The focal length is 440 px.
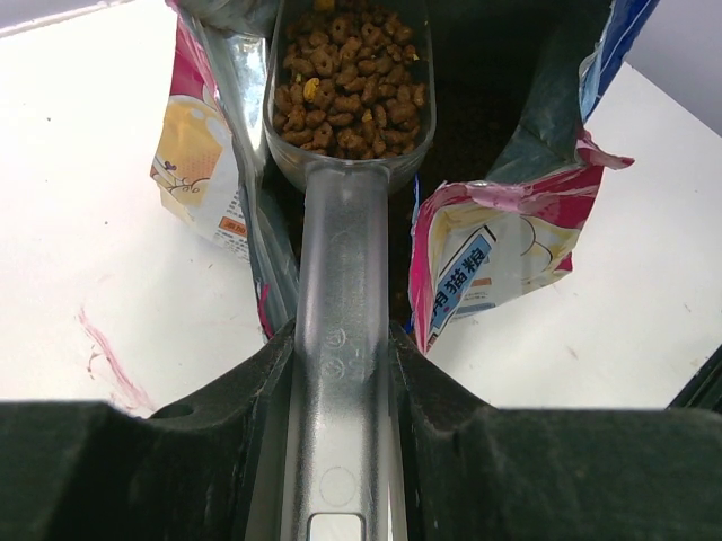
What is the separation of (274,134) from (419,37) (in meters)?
0.066

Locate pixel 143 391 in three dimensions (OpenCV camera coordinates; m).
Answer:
(-0.169, 0.089, 0.337)

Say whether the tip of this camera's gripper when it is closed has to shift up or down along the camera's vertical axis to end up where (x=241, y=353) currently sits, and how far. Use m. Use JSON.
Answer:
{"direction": "down", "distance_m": 0.044}

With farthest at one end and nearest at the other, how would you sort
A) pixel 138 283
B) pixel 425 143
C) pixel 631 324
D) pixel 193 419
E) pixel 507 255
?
pixel 631 324 > pixel 138 283 > pixel 507 255 > pixel 425 143 > pixel 193 419

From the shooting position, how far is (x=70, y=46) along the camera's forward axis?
0.482 metres

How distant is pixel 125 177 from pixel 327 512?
1.347 feet

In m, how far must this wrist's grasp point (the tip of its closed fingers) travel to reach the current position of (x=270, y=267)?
0.034

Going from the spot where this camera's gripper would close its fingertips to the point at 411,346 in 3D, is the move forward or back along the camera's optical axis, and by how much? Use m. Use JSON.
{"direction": "back", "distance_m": 0.030}

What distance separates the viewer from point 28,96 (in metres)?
0.445

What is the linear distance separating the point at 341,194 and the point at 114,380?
0.292m

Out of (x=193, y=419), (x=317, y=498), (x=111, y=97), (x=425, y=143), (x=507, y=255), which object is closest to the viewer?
(x=193, y=419)

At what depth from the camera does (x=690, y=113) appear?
23.23 inches

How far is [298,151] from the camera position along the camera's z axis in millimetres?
140

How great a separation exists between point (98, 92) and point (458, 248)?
45.3 centimetres

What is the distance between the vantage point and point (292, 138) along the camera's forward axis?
148 mm

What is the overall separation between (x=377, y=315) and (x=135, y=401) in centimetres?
28.5

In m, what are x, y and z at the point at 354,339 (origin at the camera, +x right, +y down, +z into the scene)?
(-0.003, 0.018, 0.123)

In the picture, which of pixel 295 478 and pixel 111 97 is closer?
pixel 295 478

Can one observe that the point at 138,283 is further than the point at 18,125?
No

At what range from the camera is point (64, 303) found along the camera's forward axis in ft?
1.176

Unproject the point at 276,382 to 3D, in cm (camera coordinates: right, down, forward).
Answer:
(-2.0, 2.5, 10.4)

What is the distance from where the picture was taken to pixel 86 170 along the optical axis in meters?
0.416

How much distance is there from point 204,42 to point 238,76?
1.4 cm

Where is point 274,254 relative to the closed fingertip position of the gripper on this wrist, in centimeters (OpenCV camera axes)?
(-2.4, -2.6, 0.3)

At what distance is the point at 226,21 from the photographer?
14.4 centimetres

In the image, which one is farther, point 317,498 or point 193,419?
point 317,498

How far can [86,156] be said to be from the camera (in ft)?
1.387
